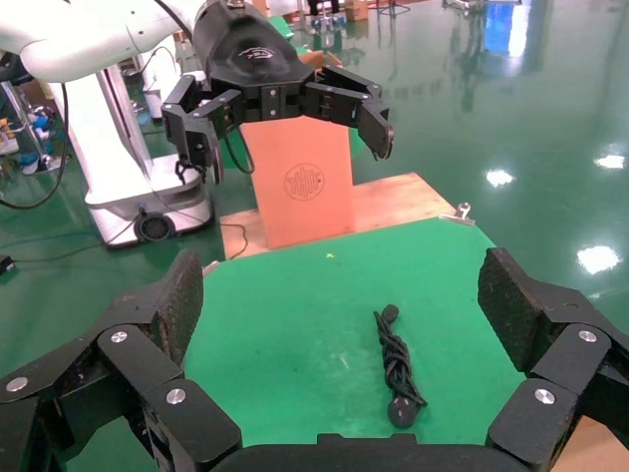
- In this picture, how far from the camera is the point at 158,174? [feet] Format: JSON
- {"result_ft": 7.0}
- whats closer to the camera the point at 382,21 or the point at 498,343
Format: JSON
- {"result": "point at 498,343"}
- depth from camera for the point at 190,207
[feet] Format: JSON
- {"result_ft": 7.1}
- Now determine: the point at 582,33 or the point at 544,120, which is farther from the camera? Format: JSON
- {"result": "point at 582,33"}
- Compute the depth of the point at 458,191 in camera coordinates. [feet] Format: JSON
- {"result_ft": 6.6}
